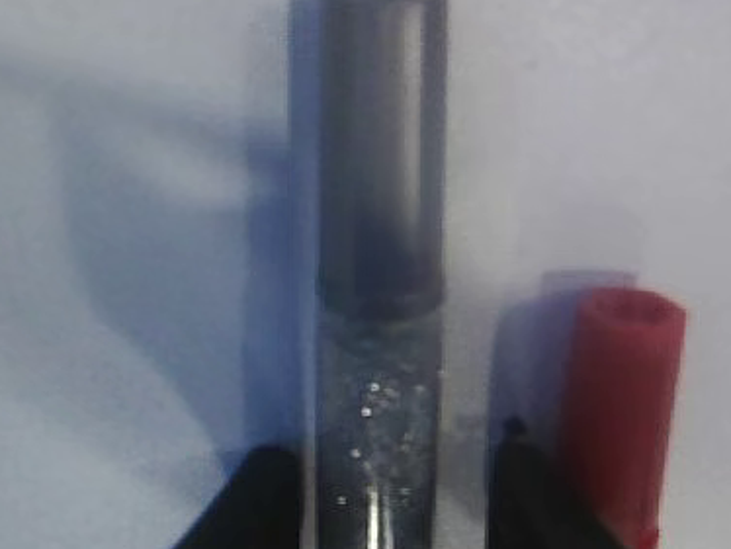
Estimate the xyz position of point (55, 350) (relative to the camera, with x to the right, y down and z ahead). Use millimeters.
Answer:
(-34, 8, 106)

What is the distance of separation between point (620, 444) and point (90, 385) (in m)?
0.061

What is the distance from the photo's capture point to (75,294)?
0.339 feet

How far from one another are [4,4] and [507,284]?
6.0 cm

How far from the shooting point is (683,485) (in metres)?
0.126

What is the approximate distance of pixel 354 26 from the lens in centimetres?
9.0

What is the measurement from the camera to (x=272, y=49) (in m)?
0.096

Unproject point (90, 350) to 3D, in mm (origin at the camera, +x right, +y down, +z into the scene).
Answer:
(-30, 8, 106)

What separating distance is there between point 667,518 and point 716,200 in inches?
1.76

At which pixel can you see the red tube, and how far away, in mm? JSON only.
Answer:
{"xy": [616, 411], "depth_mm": 110}

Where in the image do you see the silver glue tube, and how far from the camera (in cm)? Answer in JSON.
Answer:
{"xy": [378, 295], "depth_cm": 9.7}

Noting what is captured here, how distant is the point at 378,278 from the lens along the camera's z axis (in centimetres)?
9.6

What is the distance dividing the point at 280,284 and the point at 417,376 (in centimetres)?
1.9

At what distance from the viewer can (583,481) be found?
11.4 cm

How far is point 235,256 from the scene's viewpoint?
105 millimetres

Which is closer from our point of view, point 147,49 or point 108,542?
point 147,49

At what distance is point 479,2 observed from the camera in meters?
0.097
